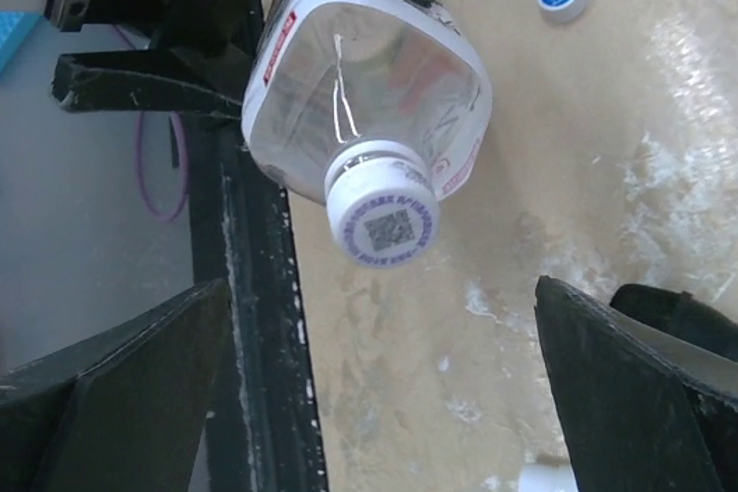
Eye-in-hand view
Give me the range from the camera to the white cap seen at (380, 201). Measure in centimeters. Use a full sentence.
From the viewpoint of this photo, the white cap seen at (380, 201) is 14 cm away.

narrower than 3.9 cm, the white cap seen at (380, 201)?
Yes

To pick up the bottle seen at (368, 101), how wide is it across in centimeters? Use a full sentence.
The bottle seen at (368, 101) has a width of 9 cm.

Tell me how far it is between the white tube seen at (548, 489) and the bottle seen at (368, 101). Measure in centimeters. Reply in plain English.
Straight-line distance, the white tube seen at (548, 489) to the bottle seen at (368, 101): 24 cm.

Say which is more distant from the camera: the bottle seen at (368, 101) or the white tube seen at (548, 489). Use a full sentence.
Of the bottle seen at (368, 101) and the white tube seen at (548, 489), the one farther from the camera is the white tube.

